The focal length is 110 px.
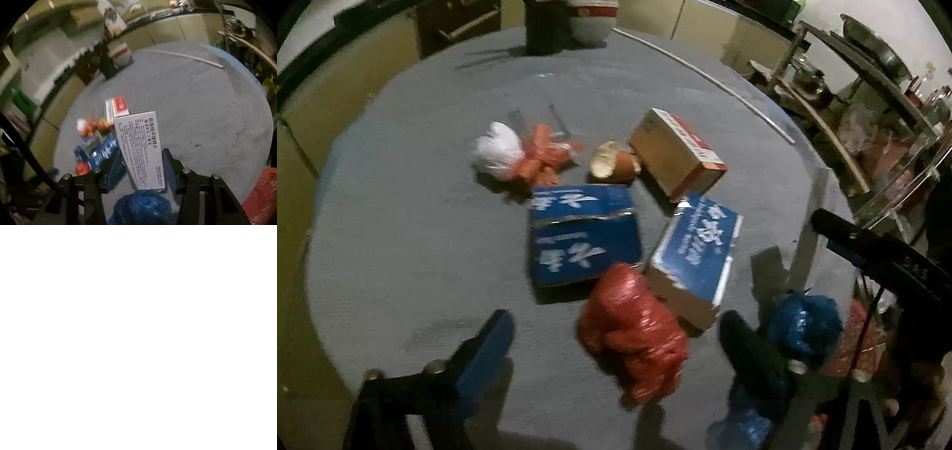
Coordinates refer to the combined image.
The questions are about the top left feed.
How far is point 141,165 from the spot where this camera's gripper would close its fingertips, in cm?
2.4

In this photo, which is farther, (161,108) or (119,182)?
(161,108)

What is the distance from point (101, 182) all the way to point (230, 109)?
0.743 ft

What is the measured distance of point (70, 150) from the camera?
0.313 m

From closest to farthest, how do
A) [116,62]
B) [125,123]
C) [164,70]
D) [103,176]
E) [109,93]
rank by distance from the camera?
[103,176], [125,123], [164,70], [109,93], [116,62]

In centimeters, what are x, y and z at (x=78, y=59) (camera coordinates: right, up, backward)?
(-72.7, 73.0, -92.9)

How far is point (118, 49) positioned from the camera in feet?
1.334

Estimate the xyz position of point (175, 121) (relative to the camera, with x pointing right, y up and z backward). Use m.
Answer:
(0.066, 0.000, -0.197)

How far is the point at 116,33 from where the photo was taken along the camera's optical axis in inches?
55.51

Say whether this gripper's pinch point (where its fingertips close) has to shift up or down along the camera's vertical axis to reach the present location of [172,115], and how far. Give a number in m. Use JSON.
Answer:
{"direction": "up", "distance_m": 0.050}

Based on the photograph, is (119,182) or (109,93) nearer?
(119,182)

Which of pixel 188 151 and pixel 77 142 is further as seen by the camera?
pixel 77 142

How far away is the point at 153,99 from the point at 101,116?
0.175m

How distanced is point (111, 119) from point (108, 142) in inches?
1.74

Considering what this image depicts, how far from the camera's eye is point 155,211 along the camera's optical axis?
84 mm

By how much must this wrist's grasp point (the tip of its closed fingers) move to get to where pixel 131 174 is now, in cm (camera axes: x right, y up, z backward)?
(-1.1, -2.4, 1.9)

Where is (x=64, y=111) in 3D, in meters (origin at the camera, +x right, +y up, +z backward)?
(-0.530, 0.068, -0.609)

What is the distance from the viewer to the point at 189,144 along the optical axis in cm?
15.9

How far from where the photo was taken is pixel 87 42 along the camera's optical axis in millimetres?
1269

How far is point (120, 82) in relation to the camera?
400 millimetres

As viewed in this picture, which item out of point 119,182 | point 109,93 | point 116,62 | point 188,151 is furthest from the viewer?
point 116,62

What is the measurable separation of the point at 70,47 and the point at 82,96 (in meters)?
1.271

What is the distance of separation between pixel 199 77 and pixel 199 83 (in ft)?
0.081

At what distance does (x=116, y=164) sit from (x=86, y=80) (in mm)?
892

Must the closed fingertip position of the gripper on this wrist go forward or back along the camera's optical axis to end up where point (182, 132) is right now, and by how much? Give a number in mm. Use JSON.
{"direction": "forward", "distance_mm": 47}

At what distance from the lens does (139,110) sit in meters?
0.259

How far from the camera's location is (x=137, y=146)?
0.105 metres
